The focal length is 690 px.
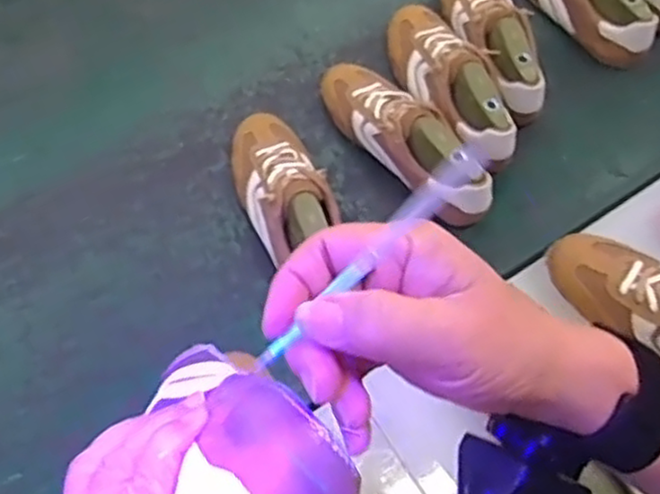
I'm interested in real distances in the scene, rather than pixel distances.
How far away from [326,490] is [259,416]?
0.120 ft

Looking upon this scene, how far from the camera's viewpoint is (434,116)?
0.766 metres

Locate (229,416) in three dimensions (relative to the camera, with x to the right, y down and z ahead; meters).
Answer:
(-0.042, 0.067, 0.295)

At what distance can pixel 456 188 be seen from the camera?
730mm

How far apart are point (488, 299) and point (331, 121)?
0.613 meters

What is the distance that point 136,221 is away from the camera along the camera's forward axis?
778 millimetres

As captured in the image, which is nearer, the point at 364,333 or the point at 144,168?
the point at 364,333

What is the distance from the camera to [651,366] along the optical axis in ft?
1.063

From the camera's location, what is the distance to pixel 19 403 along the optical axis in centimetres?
68.6

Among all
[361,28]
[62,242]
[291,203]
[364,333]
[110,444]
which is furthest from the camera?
[361,28]

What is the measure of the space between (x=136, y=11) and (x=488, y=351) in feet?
2.668

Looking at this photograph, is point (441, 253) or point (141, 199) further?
point (141, 199)

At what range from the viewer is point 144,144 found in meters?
0.829

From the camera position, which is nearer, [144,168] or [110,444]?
[110,444]

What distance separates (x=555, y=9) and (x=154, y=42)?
548 mm

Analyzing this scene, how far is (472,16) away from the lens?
2.812 feet

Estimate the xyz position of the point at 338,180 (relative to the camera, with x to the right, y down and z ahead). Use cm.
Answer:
(0.8, -8.5, 83.1)

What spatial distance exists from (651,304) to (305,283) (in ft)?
1.508

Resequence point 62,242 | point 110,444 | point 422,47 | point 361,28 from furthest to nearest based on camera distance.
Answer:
1. point 361,28
2. point 422,47
3. point 62,242
4. point 110,444

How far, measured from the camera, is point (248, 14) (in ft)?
3.032

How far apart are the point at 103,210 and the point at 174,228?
0.287 feet

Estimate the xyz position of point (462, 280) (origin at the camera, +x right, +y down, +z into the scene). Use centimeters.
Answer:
(5.0, 1.1, 27.5)

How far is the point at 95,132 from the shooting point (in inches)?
32.58
